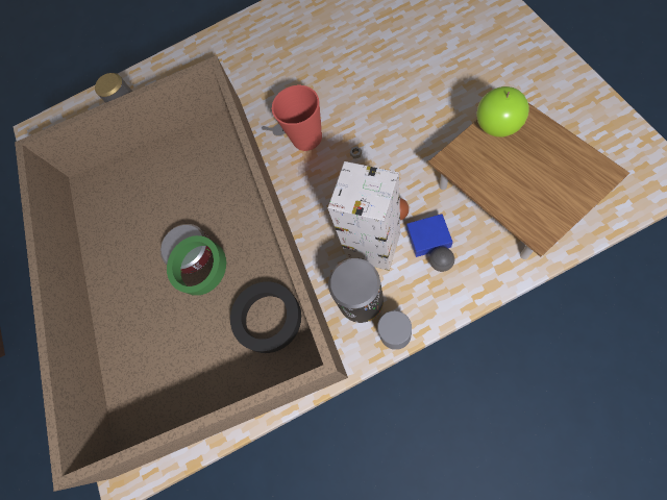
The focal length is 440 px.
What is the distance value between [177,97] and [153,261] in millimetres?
314

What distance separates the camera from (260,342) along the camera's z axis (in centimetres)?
68.9

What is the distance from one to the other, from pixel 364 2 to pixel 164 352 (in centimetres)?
81.9

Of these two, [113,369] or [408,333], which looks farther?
[113,369]

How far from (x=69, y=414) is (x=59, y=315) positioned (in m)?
0.159

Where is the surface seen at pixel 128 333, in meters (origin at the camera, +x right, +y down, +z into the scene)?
(-0.355, 0.145, 0.754)

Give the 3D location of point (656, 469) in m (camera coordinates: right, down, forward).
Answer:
(0.873, 0.594, 1.179)

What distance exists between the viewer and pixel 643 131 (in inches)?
29.22

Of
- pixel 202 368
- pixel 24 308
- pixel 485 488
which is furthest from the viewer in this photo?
pixel 24 308

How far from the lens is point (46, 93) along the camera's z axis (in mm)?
2046

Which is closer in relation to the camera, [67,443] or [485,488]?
[67,443]

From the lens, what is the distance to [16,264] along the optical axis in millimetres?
1734

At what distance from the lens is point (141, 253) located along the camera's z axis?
0.807 metres

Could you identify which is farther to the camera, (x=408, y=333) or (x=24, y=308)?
(x=24, y=308)

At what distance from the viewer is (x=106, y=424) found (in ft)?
2.286

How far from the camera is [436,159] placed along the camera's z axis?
69.3 centimetres

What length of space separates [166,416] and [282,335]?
0.228m

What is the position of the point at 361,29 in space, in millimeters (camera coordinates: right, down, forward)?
(58, -465, 919)

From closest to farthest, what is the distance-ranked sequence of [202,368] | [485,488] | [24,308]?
1. [202,368]
2. [485,488]
3. [24,308]

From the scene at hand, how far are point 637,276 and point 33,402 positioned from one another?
204.9 centimetres

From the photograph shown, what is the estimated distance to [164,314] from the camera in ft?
2.484

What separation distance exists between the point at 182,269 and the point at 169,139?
0.306m

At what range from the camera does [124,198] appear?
85.6 cm
